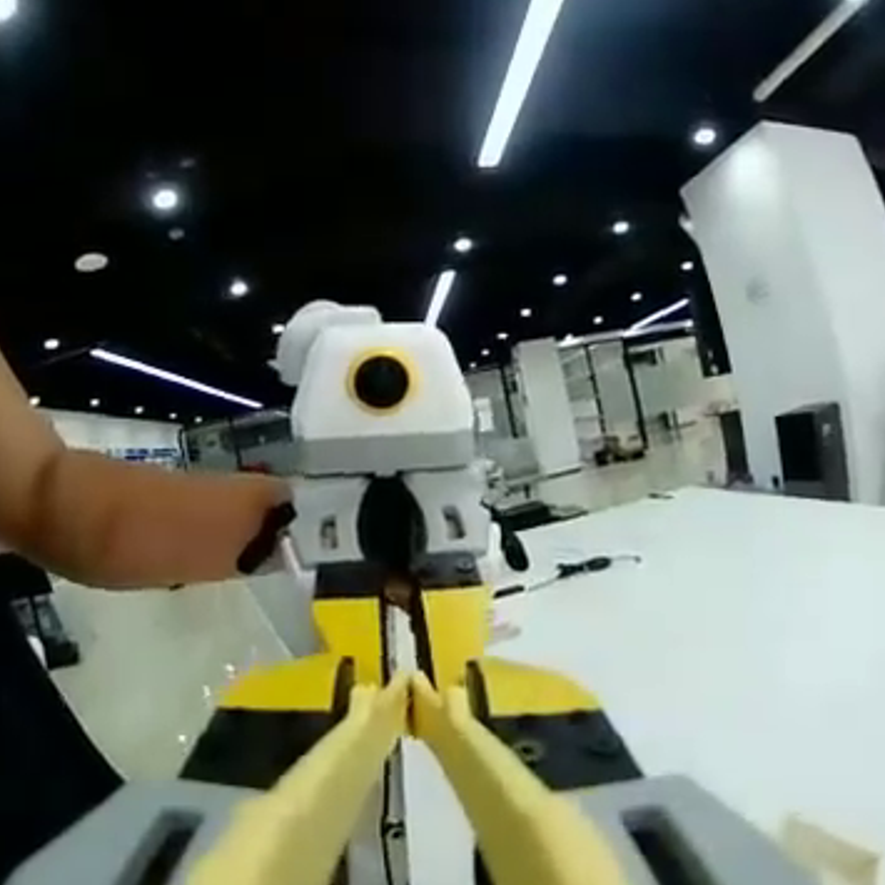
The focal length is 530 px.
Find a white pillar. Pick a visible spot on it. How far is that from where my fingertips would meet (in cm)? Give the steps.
Where the fingertips would meet: at (456, 643), depth ≈ 12.8 cm
White pillar: at (549, 415), depth ≈ 587.4 cm
Forward = object depth - fingertip depth = 587.4 - 12.8 = 574.6 cm
Right of the fingertips ≈ 155.2 cm
Down from the fingertips ≈ -22.2 cm
Total distance = √(forward² + right² + down²) = √(574.6² + 155.2² + (-22.2)²) = 595.6 cm
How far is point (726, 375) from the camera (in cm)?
320.1
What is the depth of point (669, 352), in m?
5.481
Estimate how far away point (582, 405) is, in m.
5.908
